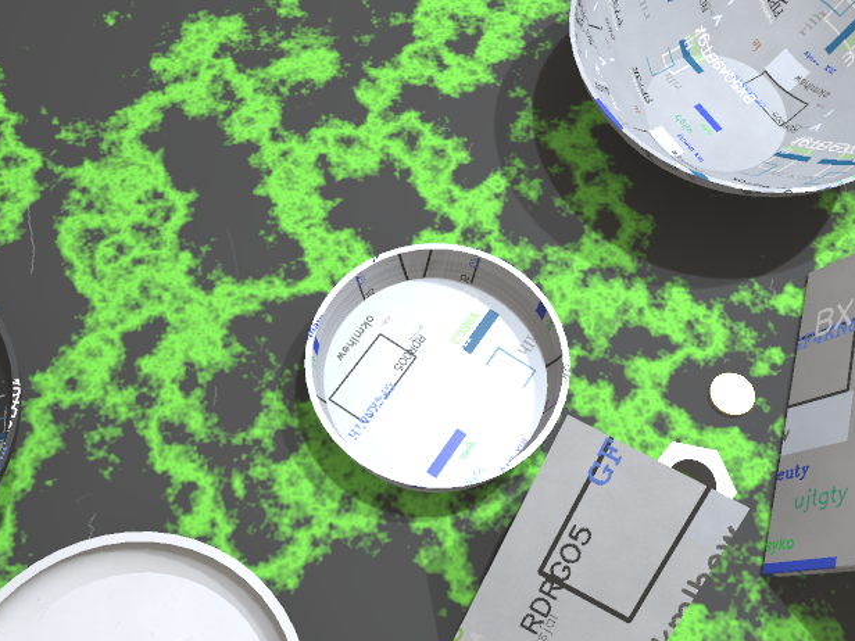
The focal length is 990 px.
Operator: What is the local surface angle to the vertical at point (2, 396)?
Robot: ~40°
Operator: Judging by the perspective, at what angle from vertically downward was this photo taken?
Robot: ~25°
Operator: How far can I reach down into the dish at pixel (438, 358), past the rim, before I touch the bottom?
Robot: ~2.0 cm
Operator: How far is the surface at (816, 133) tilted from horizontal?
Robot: ~44°
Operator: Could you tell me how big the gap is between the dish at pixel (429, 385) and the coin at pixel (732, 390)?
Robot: ~6.7 cm
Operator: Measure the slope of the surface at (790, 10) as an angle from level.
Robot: ~47°
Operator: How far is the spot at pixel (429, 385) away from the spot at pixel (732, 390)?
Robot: ~13.2 cm
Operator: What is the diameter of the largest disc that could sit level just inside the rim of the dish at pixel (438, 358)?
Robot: ~10.4 cm
